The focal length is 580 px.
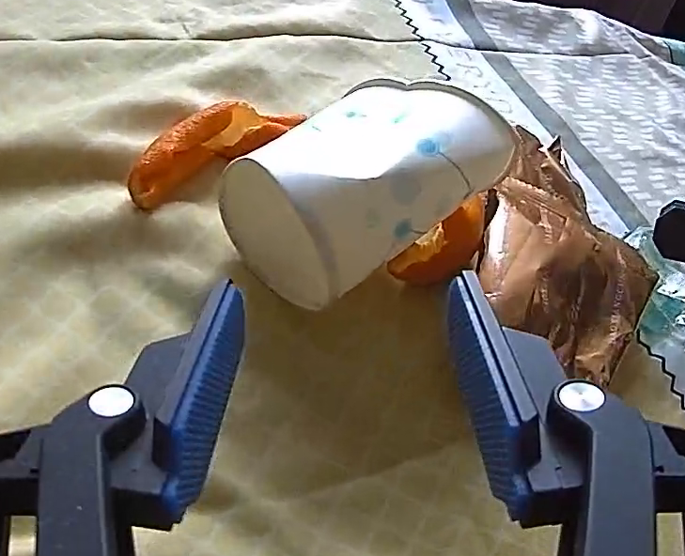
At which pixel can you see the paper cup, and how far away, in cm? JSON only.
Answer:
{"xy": [367, 189], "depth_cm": 16.9}

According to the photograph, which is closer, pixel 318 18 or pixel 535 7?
pixel 318 18

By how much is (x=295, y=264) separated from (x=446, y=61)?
0.230m

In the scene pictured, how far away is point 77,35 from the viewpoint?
25.3 centimetres

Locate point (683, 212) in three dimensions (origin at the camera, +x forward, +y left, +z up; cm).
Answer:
(17.8, -12.0, 1.7)

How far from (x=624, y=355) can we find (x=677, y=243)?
51mm

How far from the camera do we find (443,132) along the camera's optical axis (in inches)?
7.46

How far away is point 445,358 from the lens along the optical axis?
0.201 metres

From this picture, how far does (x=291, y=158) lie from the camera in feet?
0.548

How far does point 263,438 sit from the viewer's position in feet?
0.540

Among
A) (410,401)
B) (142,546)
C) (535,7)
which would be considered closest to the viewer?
(142,546)

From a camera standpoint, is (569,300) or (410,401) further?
(569,300)

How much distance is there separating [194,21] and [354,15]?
4.14 inches

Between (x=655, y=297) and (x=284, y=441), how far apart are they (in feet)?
0.607

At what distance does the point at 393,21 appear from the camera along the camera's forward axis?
0.352 meters

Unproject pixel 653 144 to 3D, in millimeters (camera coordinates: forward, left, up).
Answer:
(366, -225, 86)

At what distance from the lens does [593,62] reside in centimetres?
42.6

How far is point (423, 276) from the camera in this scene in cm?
21.2
